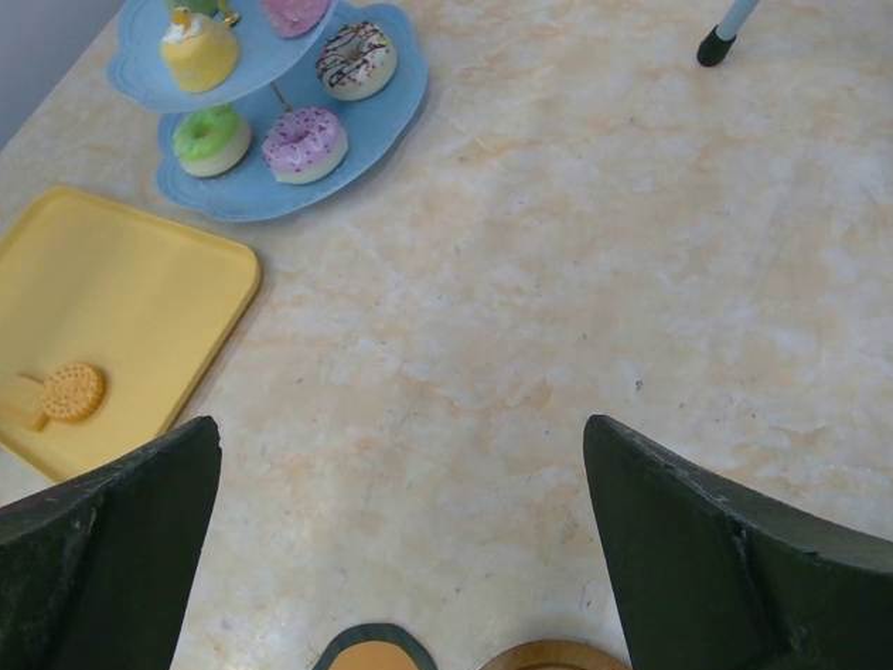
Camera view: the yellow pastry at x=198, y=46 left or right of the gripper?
Left.
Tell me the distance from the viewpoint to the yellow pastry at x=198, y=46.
Approximately 425 millimeters.
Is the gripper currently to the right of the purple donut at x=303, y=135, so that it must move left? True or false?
True.
